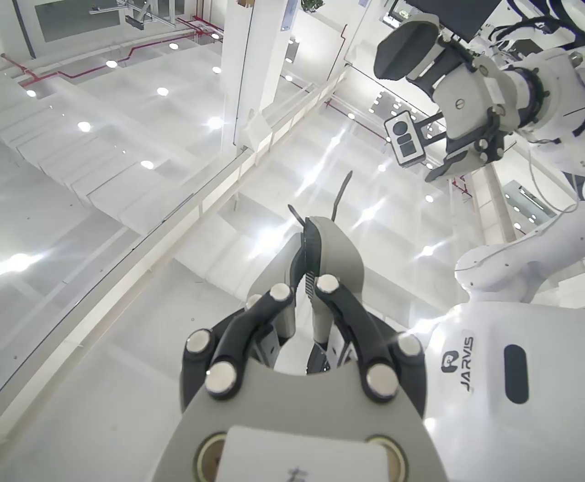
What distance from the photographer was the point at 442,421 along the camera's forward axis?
10.78 inches

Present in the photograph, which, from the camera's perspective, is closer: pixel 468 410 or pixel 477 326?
pixel 468 410

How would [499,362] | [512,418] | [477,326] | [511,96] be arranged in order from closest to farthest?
[511,96]
[512,418]
[499,362]
[477,326]

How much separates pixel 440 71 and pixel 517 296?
0.423 metres

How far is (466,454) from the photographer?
23.2cm

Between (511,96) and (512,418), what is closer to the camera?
(511,96)

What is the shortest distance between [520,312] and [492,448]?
18.3 cm

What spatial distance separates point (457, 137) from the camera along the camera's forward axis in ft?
0.674

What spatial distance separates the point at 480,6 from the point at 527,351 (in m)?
1.586

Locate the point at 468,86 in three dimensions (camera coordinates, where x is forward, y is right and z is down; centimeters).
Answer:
(18.9, 15.3, -13.2)

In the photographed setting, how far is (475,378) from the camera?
10.41 inches

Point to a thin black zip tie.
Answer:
(338, 198)

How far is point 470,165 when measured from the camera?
21.1 centimetres

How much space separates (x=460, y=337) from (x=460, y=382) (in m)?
0.068

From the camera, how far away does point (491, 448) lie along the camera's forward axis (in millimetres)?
217

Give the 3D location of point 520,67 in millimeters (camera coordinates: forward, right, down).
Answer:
(200, 223, -168)

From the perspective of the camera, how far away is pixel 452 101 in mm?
202

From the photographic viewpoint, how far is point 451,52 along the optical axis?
18.9 centimetres
